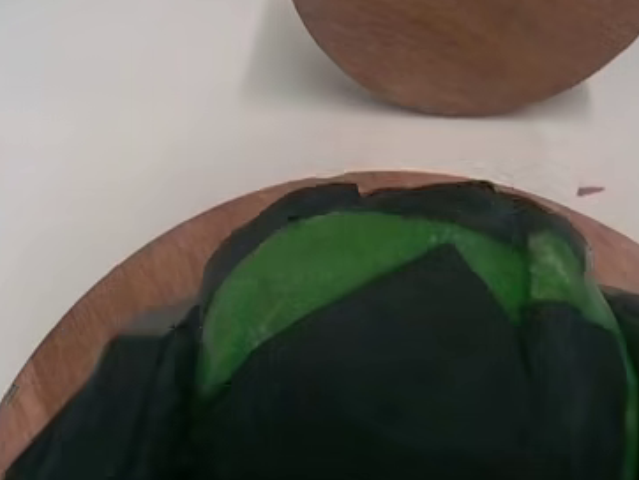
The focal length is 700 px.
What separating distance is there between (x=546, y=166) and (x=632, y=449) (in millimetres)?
101

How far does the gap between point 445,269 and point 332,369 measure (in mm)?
16

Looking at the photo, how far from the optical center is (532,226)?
0.079 meters

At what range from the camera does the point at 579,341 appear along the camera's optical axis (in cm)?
6.8

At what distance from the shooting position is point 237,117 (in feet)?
0.577

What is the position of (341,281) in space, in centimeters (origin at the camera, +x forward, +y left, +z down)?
(7.3, -0.2, 0.4)

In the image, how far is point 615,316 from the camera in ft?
0.267

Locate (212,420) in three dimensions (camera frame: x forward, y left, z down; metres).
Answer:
(0.070, 0.011, 0.018)

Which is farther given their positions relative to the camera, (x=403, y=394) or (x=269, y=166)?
(x=269, y=166)

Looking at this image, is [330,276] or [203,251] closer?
[330,276]

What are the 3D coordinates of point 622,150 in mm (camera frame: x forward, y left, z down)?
(164, -73, -21)

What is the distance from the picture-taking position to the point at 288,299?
7.3 centimetres

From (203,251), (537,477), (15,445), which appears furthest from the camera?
(203,251)

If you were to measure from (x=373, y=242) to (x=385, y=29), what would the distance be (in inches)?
3.81

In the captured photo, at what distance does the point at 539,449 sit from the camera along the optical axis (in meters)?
0.062

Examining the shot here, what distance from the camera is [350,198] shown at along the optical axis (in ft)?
0.287

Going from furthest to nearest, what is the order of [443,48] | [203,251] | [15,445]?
1. [443,48]
2. [203,251]
3. [15,445]

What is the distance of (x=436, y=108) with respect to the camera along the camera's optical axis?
17.4 cm

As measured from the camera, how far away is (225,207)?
0.464 ft

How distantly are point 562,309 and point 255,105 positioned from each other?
0.124m

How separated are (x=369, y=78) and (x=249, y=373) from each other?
11.4 cm

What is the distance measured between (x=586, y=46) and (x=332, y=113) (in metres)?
0.062

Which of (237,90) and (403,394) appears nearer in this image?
(403,394)
